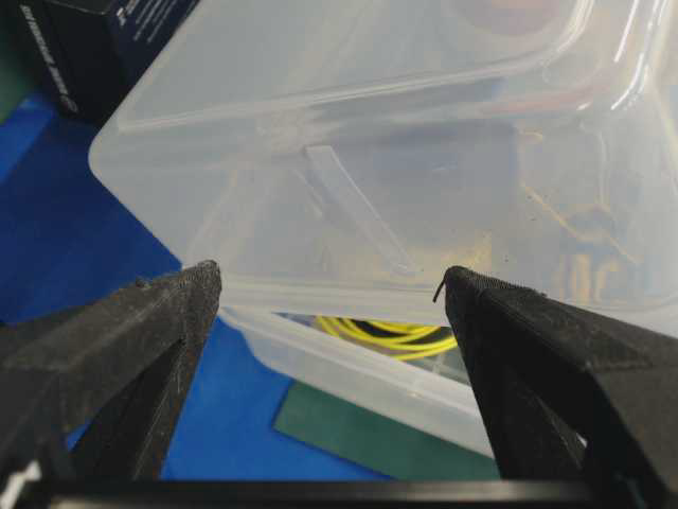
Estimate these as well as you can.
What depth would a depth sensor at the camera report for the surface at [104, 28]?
Around 29.1 cm.

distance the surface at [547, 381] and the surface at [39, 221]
They're about 30.3 cm apart.

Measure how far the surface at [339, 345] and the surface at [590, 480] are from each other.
It's about 17.5 cm.

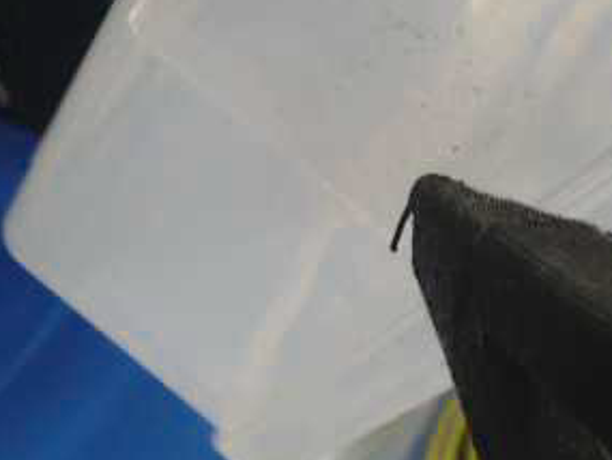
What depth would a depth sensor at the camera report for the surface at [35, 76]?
Around 36.5 cm.

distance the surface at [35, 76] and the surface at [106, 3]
They're about 4.5 cm apart.

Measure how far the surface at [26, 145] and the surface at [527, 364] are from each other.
It's about 28.8 cm.

